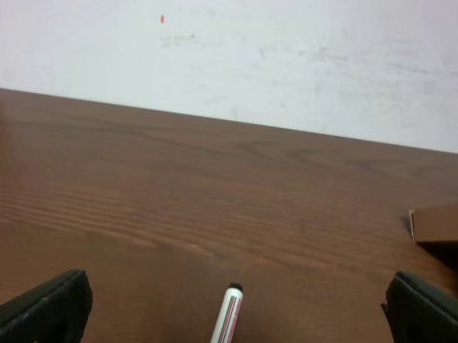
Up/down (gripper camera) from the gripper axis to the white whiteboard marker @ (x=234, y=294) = Down
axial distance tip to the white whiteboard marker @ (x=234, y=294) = 12.7 centimeters
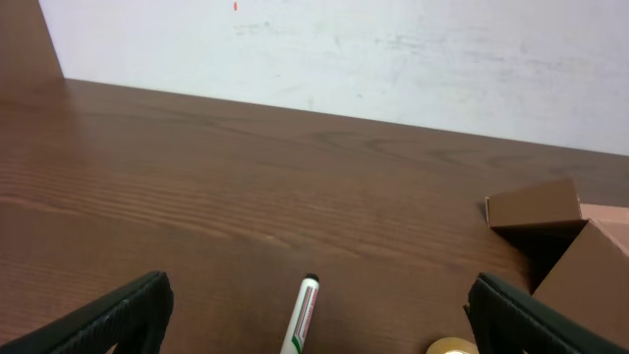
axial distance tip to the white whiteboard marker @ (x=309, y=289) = 12.9 centimeters
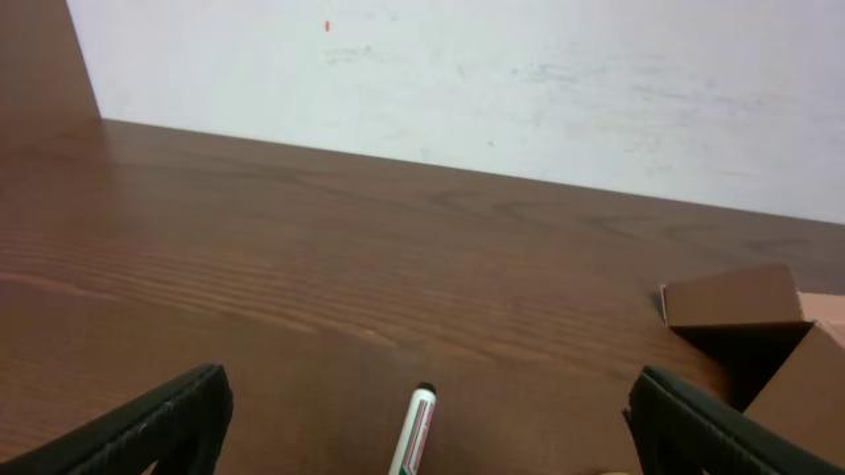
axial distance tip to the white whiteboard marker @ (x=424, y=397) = 12.8 centimeters
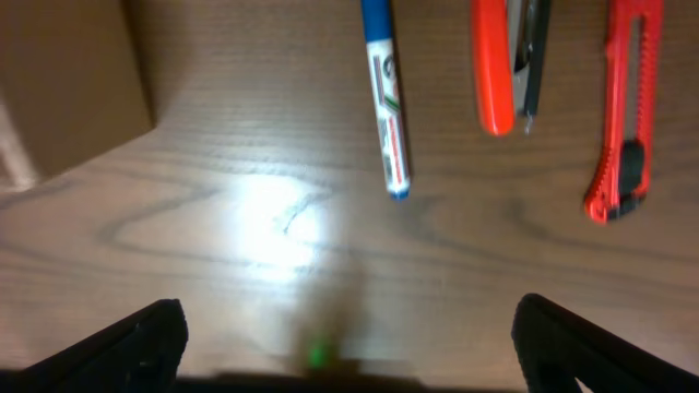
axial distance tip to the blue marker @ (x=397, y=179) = 14.3 centimeters
